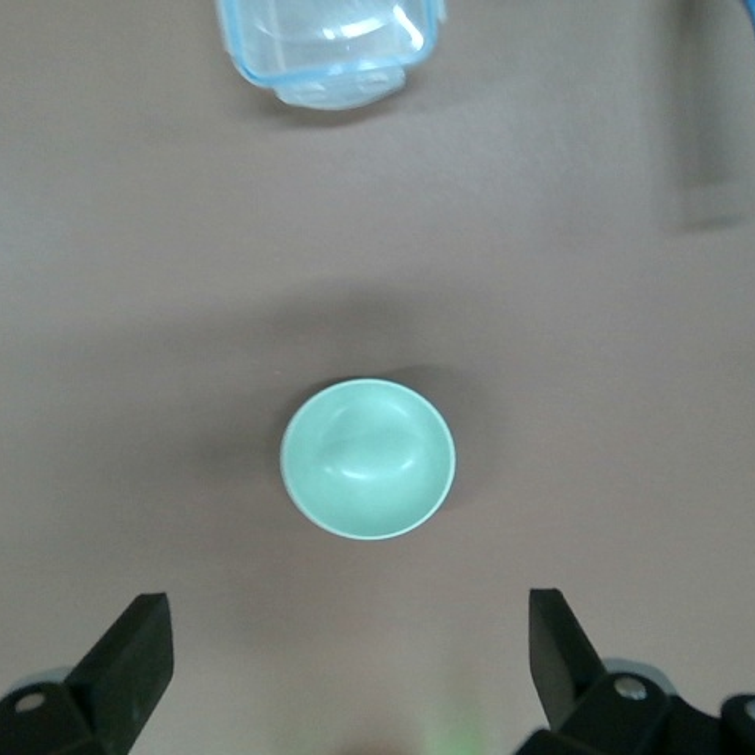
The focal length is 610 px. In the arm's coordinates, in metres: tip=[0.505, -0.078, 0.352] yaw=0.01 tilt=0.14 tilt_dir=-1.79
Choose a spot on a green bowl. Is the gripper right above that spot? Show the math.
Green bowl: pixel (367, 447)
Spot straight below the gripper: (385, 348)
Error right in the picture ≈ -0.017 m
Error up in the picture ≈ -0.084 m
Picture right, in the arm's axes = (cos(yaw), sin(yaw)) = (cos(0.01), sin(0.01)) = (1.000, 0.010)
Picture up, in the arm's axes = (-sin(yaw), cos(yaw)) = (-0.010, 1.000)
Move = error right × picture right + error up × picture up = -0.017 × (1.000, 0.010) + (-0.084) × (-0.010, 1.000) = (-0.016, -0.084) m
New position = tip + move = (0.505, -0.078) + (-0.016, -0.084) = (0.489, -0.162) m
Distance to move = √((-0.016)² + (-0.084)²) = 0.086 m
Lined up (within 0.02 m)? 0.086 ≥ 0.02, so no
